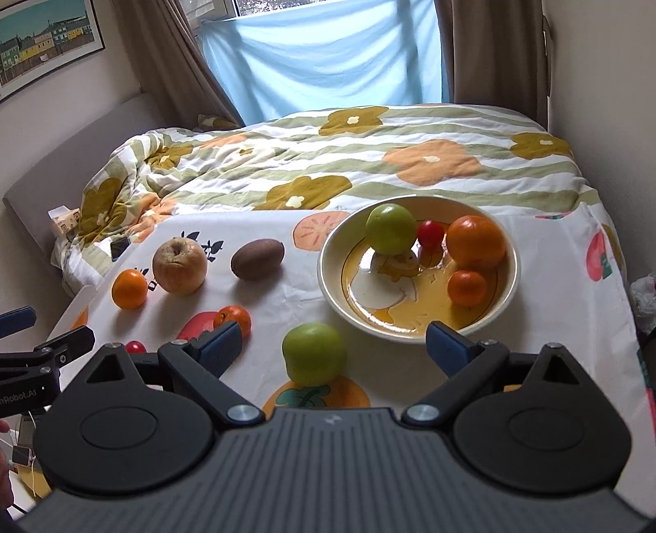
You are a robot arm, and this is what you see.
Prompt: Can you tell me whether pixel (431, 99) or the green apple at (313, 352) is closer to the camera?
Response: Closer: the green apple at (313, 352)

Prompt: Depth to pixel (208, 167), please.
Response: Estimated at 116.3 cm.

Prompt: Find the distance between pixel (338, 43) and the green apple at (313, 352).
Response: They're about 161.2 cm apart.

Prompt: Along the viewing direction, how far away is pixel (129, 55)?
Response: About 129.5 cm from the camera.

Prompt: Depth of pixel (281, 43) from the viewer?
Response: Somewhere near 137.8 cm.

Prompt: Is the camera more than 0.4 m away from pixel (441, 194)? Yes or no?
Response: Yes.

